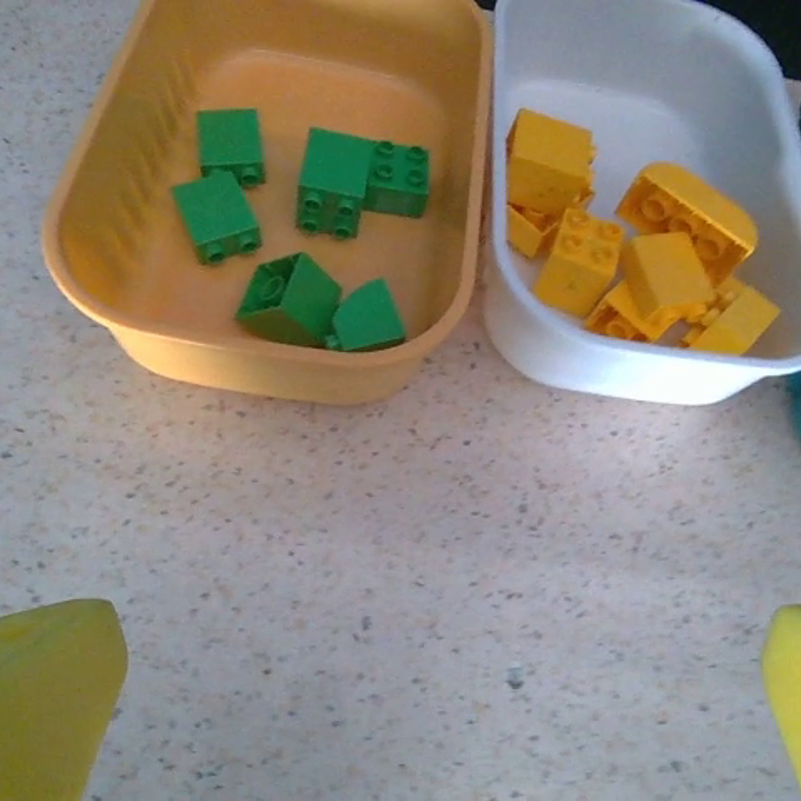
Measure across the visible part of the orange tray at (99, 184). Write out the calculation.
Real size ≈ 16.5 cm
Opposite edges: (63, 175), (480, 208)
Size in pixels = √((480 − 63)² + (208 − 175)²) = 418 px
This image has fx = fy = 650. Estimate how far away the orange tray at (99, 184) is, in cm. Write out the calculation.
Depth = focal length × real size ÷ size in pixels = 650 × 16.5 ÷ 418 = 25.7 cm
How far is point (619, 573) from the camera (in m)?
0.287
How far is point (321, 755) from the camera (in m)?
0.238
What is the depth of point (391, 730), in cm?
24.6
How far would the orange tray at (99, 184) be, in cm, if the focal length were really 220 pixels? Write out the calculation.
Depth = focal length × real size ÷ size in pixels = 220 × 16.5 ÷ 418 = 8.7 cm
